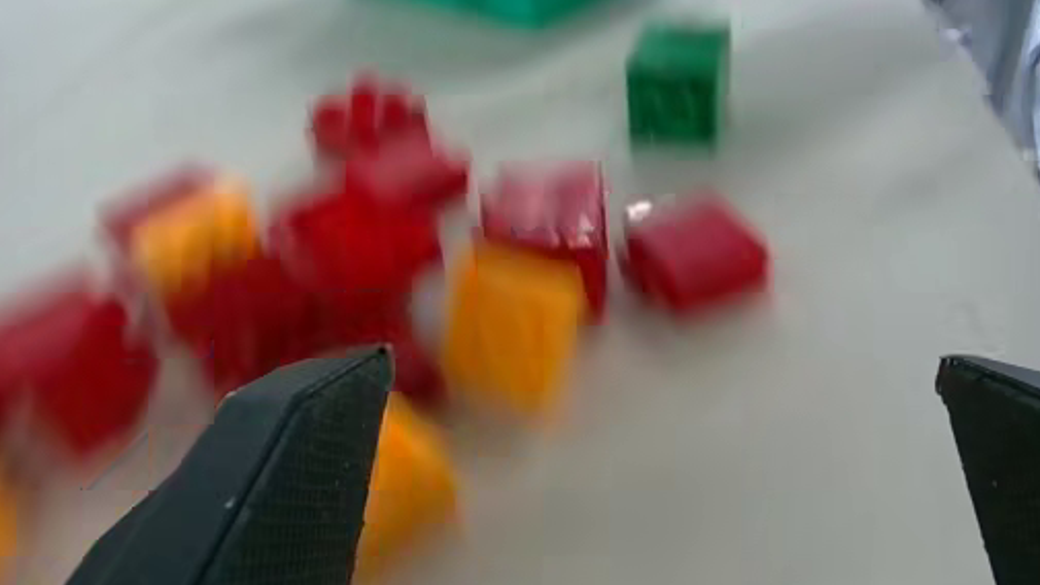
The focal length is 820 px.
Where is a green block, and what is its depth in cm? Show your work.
Pixel: (680, 58)
Opposite edges: (628, 82), (727, 85)
Apparent span = √((727 - 628)² + (85 - 82)²) = 99 px
True span ≈ 3.4 cm
Depth = focal length · true span / apparent span = 820 · 3.4 / 99 = 28.2 cm
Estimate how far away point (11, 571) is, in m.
0.166
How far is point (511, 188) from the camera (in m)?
0.219
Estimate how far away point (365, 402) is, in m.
0.093
